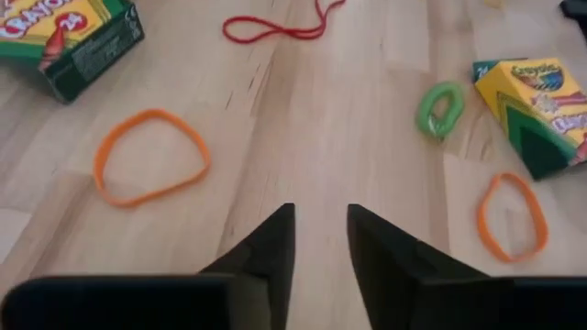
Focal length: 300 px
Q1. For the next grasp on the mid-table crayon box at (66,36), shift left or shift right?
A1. Left.

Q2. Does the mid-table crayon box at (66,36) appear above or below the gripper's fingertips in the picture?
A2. Above.

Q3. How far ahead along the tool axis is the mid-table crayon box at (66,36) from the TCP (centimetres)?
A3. 8.2 centimetres.

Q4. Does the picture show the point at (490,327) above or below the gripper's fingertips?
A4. Below.

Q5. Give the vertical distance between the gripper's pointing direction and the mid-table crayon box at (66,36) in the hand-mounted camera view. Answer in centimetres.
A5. Up by 6.8 centimetres.

